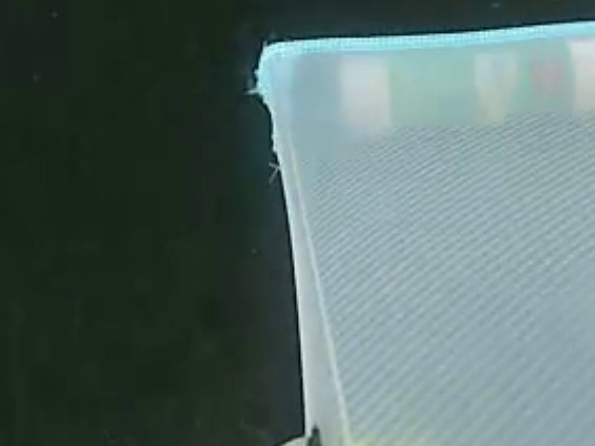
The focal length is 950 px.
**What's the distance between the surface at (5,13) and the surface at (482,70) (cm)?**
14.0 cm

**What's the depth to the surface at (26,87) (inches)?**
11.5 in

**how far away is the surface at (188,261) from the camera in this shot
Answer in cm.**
27.0 cm

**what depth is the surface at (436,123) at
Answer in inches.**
10.4 in

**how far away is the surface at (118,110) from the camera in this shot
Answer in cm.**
28.7 cm

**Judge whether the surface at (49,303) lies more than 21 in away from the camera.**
no

